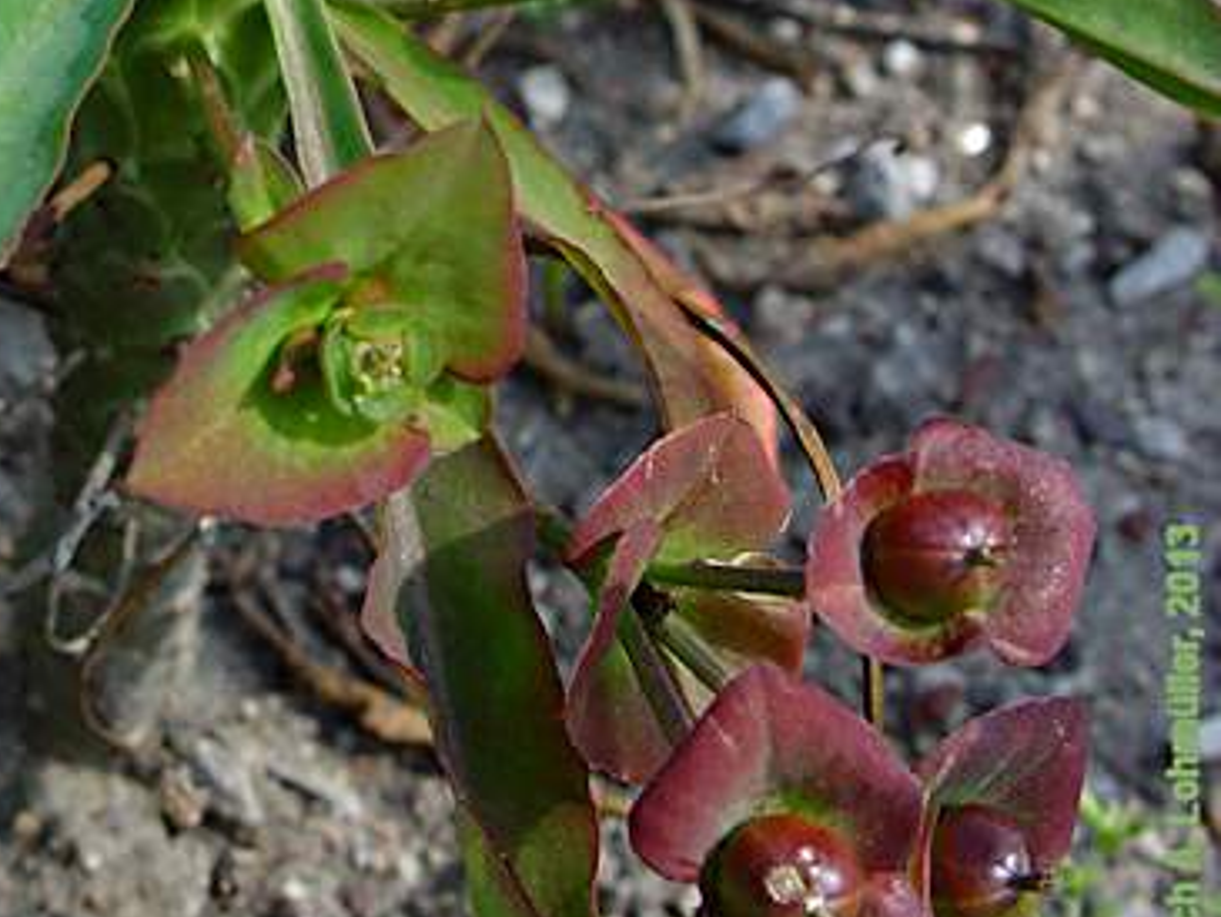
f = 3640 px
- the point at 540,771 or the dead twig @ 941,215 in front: the point at 540,771
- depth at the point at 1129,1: 31.1 cm
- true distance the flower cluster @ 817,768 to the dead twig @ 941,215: 25.3 cm
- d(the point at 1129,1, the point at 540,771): 8.2 cm
